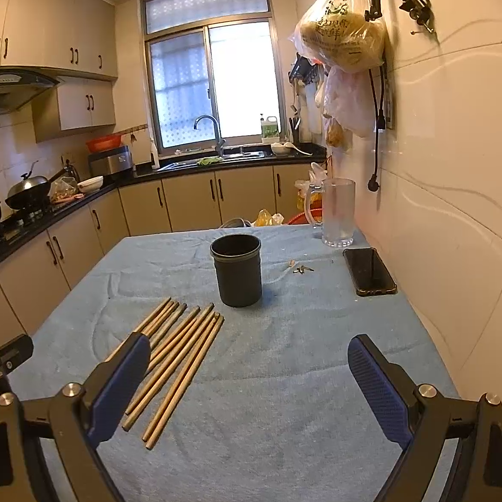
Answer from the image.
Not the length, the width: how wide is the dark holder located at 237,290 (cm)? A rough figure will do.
Roughly 7cm.

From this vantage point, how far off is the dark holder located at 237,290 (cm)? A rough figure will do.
It's roughly 43cm from the lens.

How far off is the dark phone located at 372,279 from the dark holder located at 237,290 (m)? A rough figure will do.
roughly 0.25m

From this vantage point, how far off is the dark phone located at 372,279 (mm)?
Depth: 456mm.

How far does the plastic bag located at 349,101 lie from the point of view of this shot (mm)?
It's roughly 674mm from the lens.

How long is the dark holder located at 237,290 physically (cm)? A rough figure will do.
It measures roughly 13cm.

